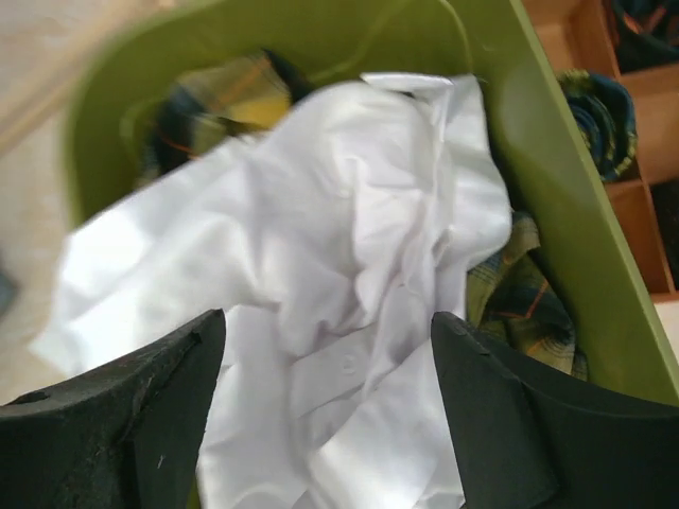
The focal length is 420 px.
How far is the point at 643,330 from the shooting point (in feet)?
0.609

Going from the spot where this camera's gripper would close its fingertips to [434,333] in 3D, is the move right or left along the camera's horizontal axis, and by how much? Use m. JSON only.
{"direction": "right", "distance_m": 0.036}

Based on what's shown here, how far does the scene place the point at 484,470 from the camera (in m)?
0.097

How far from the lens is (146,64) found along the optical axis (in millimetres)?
262

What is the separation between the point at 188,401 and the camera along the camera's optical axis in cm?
10.9

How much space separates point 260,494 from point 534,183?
0.734ft

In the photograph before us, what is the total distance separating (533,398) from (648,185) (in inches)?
12.57

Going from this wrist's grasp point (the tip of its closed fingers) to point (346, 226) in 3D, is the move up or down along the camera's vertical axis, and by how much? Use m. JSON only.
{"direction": "up", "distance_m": 0.038}

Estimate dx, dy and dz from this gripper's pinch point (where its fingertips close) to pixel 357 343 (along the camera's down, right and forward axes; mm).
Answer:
(24, 13, 69)

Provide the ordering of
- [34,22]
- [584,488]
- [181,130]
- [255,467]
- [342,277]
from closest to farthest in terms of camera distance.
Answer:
[584,488], [255,467], [342,277], [181,130], [34,22]

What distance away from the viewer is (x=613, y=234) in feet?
0.629

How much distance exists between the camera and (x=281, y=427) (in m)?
0.203

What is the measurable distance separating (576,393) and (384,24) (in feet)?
0.929

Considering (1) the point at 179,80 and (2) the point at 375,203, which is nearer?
(2) the point at 375,203

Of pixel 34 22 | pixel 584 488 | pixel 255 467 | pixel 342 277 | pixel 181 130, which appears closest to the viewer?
pixel 584 488

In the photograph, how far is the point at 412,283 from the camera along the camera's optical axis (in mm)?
214

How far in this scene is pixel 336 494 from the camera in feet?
0.638

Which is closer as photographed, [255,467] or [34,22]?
[255,467]

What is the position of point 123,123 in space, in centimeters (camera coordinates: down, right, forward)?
(-9.1, -14.6, 27.9)

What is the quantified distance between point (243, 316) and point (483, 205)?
143 millimetres

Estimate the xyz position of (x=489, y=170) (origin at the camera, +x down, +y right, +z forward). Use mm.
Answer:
(-52, 88, 243)

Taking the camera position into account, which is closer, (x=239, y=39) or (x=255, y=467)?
(x=255, y=467)

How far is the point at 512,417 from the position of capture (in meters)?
0.082

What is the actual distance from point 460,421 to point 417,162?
15.9 centimetres

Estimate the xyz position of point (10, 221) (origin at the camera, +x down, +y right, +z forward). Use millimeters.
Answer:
(-41, -361, 451)

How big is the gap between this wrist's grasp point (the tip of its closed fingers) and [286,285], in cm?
7.3

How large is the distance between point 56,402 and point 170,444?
0.035m
